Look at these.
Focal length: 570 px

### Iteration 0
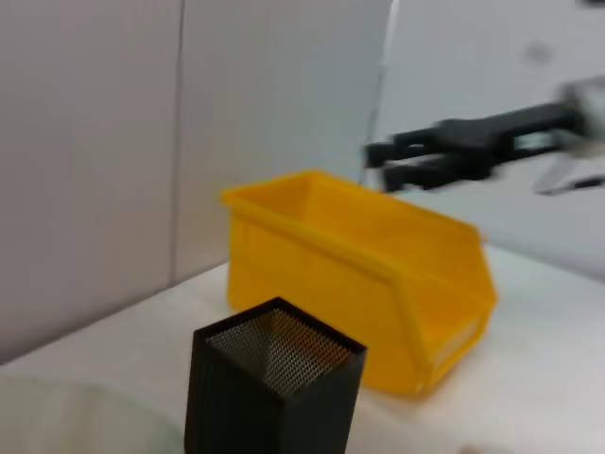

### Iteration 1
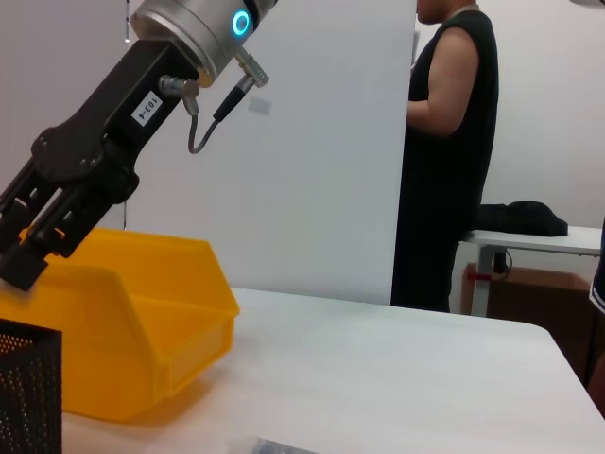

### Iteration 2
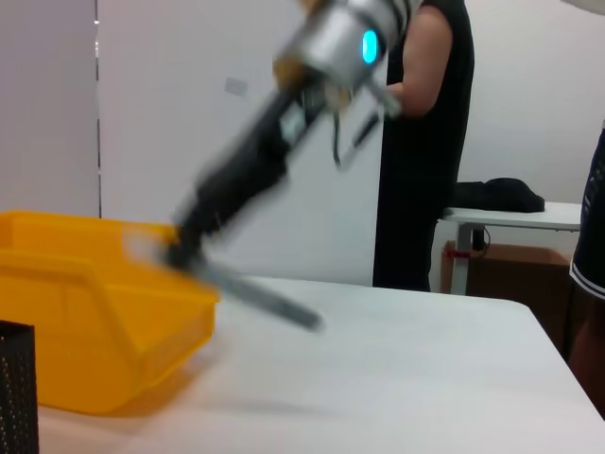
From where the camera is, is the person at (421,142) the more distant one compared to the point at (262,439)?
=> Yep.
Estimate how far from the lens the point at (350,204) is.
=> Somewhere near 803 millimeters.
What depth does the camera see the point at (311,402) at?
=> Close to 459 millimeters.
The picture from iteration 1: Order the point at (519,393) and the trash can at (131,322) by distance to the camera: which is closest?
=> The trash can at (131,322) is in front.
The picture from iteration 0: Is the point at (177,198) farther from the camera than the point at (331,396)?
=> Yep.
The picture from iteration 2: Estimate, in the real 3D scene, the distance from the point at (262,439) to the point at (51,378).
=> approx 159 millimeters
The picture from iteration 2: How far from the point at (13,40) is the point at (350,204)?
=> Somewhere around 456 millimeters.
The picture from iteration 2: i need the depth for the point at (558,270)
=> About 2277 millimeters from the camera.
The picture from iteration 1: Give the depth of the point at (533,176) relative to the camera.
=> It's roughly 2486 millimeters from the lens.
